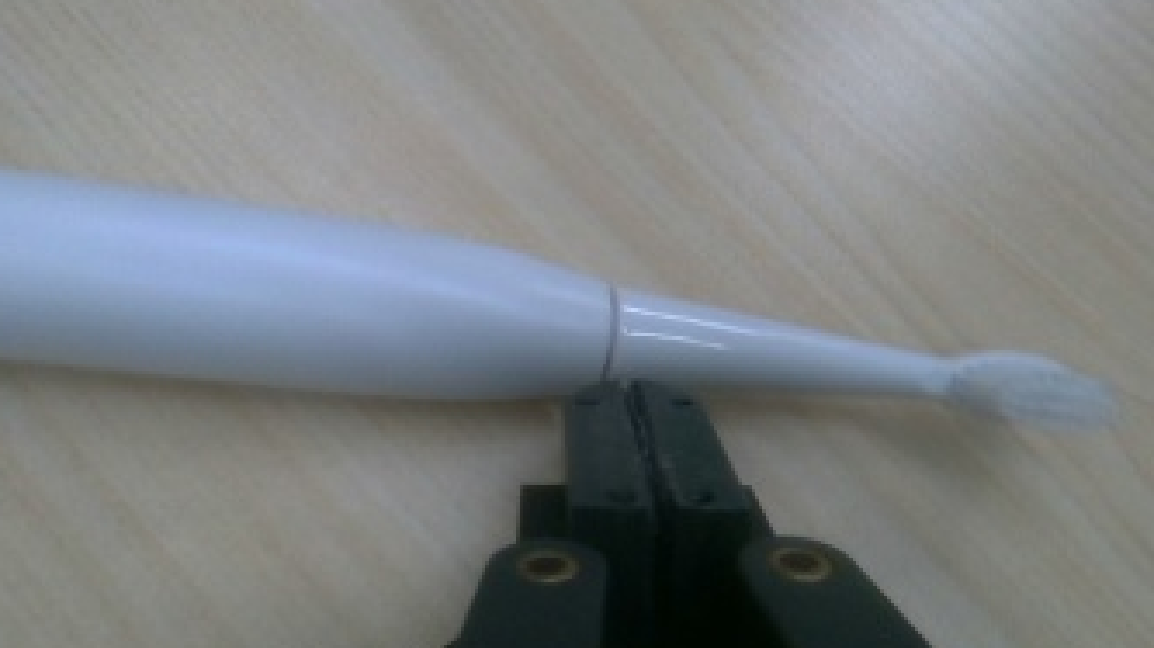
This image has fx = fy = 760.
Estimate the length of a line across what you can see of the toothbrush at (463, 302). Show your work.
Actual size ≈ 2.4 cm
Opposite edges: (452, 399), (471, 244)
Apparent size = √((471 - 452)² + (399 - 244)²) = 156 px
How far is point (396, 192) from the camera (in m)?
0.131
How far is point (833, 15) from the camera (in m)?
0.165
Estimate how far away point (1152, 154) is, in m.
0.171
